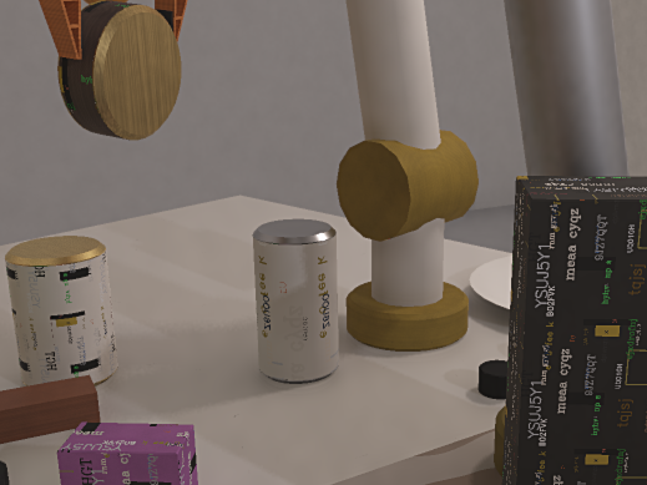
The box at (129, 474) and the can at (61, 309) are 20.7cm apart.
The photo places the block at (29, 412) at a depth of 61.6cm.
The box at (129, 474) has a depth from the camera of 50.0cm.
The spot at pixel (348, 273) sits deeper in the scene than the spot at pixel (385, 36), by 25.8cm.
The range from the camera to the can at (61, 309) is 66.9cm.
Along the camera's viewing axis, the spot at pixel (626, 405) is 40.1cm out.
